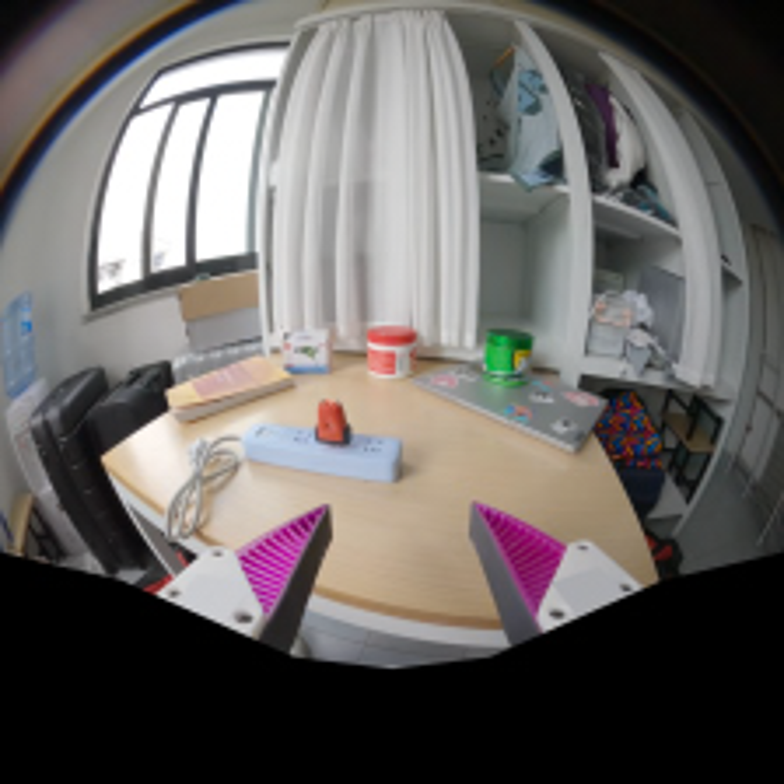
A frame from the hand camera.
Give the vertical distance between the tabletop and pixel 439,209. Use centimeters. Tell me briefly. It's 34.1 centimeters up.
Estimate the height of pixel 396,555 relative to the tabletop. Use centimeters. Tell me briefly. Its height is 0.0 centimeters.
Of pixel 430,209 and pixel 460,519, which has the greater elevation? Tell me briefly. It's pixel 430,209.
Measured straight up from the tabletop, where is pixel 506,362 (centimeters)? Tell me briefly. It's 5.8 centimeters up.
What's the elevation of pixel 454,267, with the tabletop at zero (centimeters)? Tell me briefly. It's 21.5 centimeters up.
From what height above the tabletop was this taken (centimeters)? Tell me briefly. It's 21.3 centimeters up.
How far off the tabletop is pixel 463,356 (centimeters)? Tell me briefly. Its height is 2.1 centimeters.
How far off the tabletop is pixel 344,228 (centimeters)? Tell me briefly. Its height is 30.6 centimeters.
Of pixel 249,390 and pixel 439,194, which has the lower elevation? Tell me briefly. Pixel 249,390 is lower.
